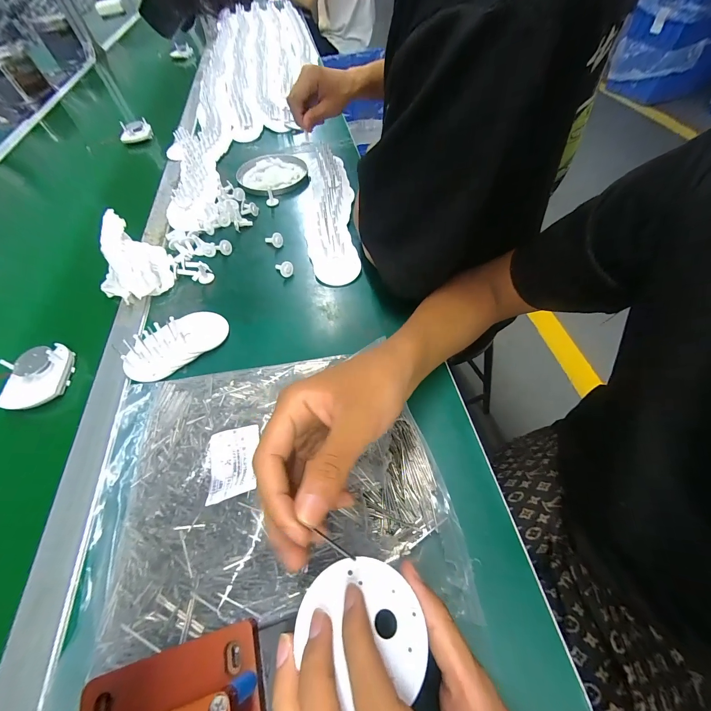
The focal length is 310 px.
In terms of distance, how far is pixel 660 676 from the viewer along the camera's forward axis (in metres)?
0.268

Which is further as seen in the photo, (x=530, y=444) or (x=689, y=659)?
(x=530, y=444)

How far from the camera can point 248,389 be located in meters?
0.311

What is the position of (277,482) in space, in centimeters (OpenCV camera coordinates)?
(-4.0, 6.4, 15.9)

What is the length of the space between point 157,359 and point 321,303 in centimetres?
19.5

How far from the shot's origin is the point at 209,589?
215 mm

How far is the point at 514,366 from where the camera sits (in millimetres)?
901

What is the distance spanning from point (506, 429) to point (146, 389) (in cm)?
90.7

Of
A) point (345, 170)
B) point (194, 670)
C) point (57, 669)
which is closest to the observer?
point (194, 670)

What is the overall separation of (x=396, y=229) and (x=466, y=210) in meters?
0.068

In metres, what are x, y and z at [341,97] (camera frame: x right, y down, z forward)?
(-0.022, -0.392, 0.475)

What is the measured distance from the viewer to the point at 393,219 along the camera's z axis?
1.017 feet

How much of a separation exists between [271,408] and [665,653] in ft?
1.360

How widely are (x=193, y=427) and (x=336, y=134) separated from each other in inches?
25.83

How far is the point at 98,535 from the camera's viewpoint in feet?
0.827

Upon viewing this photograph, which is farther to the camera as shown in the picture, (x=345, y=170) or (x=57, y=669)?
(x=345, y=170)

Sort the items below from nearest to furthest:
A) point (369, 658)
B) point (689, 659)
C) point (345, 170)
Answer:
1. point (369, 658)
2. point (689, 659)
3. point (345, 170)

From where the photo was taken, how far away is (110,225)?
0.389m

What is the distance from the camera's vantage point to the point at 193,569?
0.727ft

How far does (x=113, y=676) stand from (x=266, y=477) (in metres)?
0.132

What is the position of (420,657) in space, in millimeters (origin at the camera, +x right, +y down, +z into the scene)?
(31, 143, 148)

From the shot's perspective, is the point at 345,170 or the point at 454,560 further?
the point at 345,170

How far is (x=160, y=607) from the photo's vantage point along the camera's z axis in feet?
0.686
